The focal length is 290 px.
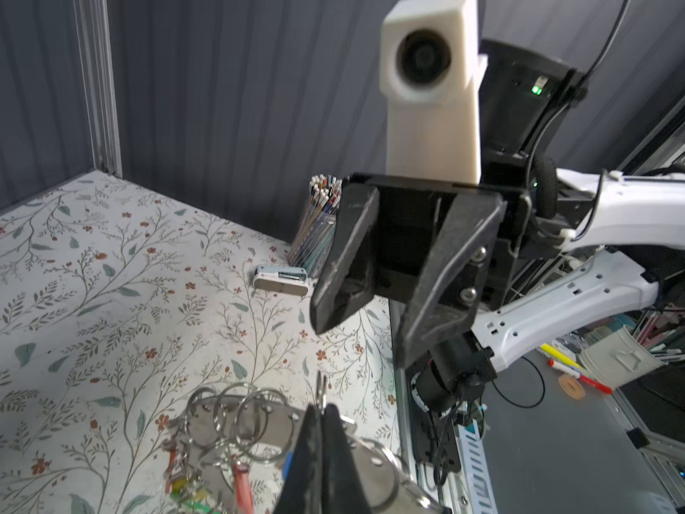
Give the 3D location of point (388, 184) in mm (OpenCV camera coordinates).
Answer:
(25, -38, 164)

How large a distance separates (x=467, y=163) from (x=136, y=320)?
0.458 metres

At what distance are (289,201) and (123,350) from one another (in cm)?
42.1

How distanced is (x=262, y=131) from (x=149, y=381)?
46.7 centimetres

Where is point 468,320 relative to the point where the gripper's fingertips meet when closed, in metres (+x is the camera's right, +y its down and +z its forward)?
(0.073, -0.020, 0.063)

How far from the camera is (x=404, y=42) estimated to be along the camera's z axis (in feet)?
0.408

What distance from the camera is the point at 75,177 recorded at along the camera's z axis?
56.6cm

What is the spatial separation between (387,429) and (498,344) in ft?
0.638

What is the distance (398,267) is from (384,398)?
0.356 m

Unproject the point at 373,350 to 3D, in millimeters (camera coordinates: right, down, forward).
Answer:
(55, 159, 534)

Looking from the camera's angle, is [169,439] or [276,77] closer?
[169,439]

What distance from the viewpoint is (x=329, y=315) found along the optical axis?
13.4 centimetres

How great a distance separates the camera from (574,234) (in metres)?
0.261

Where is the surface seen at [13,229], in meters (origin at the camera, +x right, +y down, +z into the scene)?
(-0.529, -0.042, 0.422)

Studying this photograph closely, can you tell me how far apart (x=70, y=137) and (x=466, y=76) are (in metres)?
0.749

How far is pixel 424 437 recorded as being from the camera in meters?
0.439

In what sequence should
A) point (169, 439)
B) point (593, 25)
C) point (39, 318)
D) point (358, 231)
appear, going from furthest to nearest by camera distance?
point (593, 25) → point (39, 318) → point (169, 439) → point (358, 231)

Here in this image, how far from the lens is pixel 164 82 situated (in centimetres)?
55.2

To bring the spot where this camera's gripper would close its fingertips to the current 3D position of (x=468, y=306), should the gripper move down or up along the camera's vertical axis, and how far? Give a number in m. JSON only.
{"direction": "up", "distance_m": 0.027}

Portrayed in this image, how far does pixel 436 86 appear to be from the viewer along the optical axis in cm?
13.0

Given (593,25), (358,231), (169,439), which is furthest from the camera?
(593,25)

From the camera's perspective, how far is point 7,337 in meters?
0.319

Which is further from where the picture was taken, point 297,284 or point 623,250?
point 297,284

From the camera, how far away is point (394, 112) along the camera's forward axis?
152 millimetres

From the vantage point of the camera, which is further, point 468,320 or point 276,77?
point 276,77

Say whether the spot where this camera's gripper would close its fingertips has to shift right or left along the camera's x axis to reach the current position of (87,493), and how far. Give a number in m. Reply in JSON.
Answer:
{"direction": "left", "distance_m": 0.241}

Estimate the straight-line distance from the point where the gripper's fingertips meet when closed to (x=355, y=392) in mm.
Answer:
393
